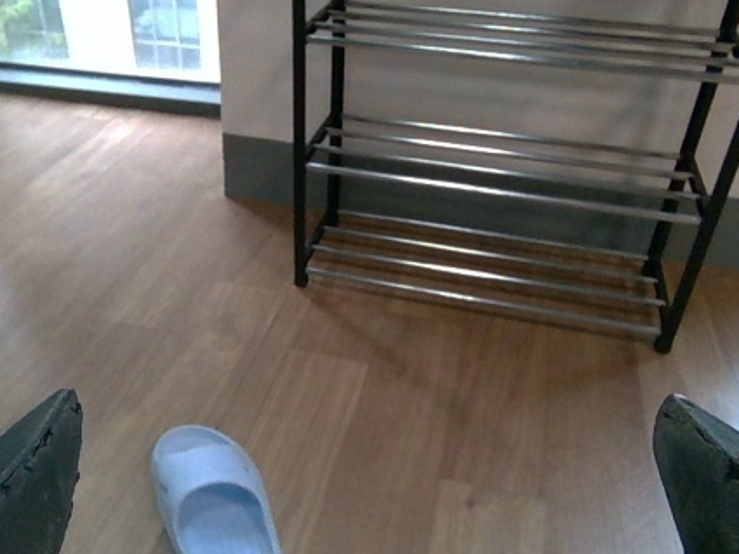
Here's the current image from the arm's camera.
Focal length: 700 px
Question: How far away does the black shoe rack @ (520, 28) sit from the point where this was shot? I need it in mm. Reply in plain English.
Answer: About 972 mm.

